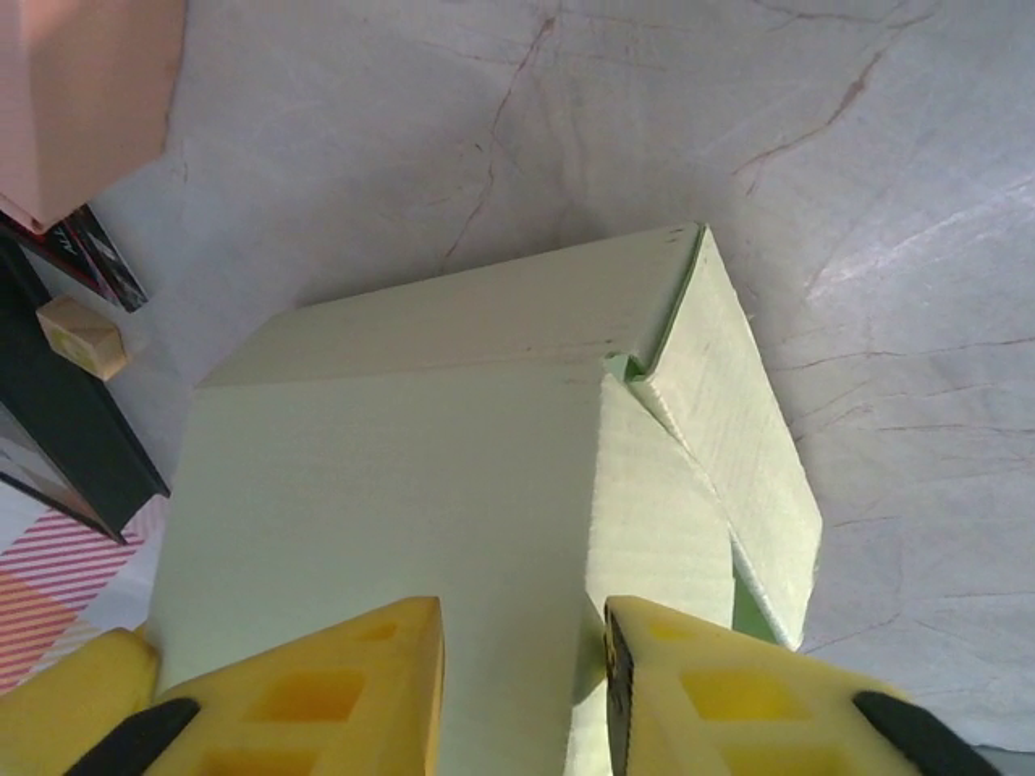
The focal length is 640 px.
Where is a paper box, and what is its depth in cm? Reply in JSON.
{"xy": [511, 440], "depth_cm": 10.8}
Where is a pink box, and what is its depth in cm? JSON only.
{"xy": [88, 65], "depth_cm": 13.2}
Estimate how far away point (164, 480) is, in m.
0.425
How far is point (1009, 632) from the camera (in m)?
0.181
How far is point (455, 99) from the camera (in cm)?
13.4
